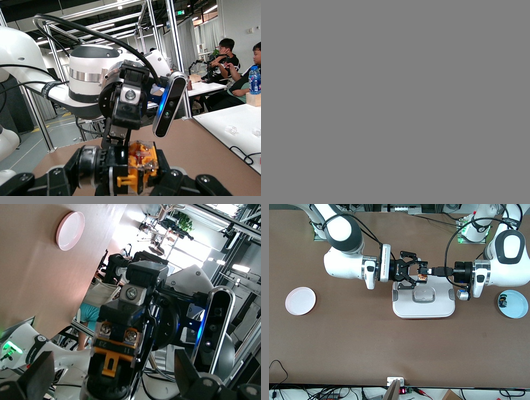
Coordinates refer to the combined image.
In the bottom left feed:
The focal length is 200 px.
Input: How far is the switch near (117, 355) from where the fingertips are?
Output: 0.4 cm
